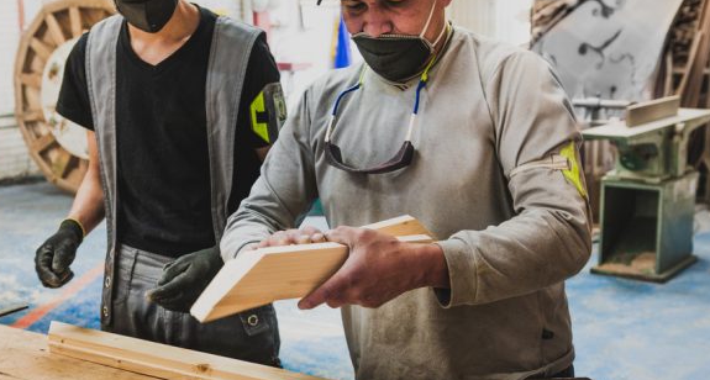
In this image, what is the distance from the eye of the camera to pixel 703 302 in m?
5.50

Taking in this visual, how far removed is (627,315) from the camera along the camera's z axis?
17.3 ft

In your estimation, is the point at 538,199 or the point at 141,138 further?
the point at 141,138

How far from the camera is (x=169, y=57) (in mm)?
2280

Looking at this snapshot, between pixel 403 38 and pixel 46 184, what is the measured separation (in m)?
8.77

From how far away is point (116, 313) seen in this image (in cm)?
233

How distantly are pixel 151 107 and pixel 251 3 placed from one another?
32.9 feet

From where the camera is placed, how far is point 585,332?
4942 mm

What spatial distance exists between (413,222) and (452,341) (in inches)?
10.5

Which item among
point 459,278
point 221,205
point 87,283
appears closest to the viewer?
point 459,278

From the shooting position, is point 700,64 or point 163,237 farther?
point 700,64

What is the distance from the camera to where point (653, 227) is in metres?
6.35

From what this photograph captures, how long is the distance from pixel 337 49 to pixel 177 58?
25.4 feet

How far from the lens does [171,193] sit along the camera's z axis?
7.43ft

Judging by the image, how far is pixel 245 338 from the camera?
2.25m

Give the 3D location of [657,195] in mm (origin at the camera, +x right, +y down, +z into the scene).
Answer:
(2132, 41, 6418)

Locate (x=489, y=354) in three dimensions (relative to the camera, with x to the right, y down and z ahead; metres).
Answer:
(0.25, 0.30, 1.64)

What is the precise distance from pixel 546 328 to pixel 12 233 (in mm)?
6391

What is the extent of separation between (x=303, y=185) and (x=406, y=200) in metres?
0.27

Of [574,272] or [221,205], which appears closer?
[574,272]

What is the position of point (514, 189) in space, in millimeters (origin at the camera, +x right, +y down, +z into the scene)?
(273, -1, 1545)

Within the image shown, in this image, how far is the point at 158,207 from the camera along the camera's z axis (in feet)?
7.48

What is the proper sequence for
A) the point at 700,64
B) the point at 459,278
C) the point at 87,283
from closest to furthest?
the point at 459,278, the point at 87,283, the point at 700,64
